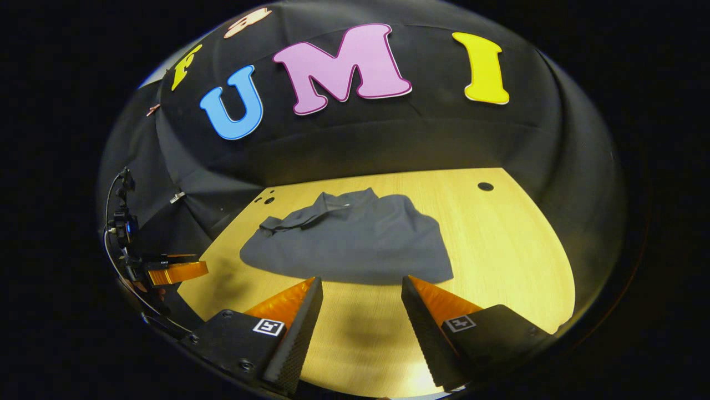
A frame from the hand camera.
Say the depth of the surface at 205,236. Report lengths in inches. 28.7 in.
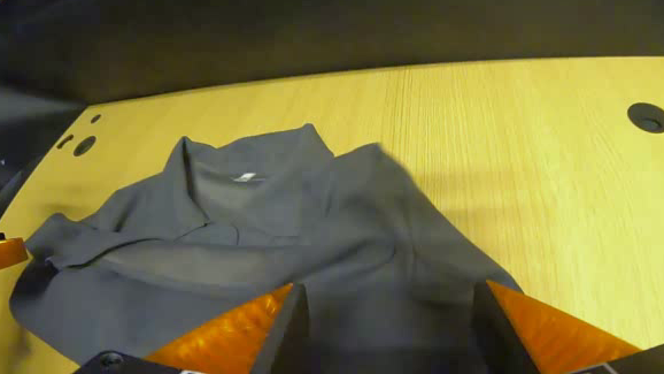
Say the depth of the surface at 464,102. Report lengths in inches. 15.8 in.
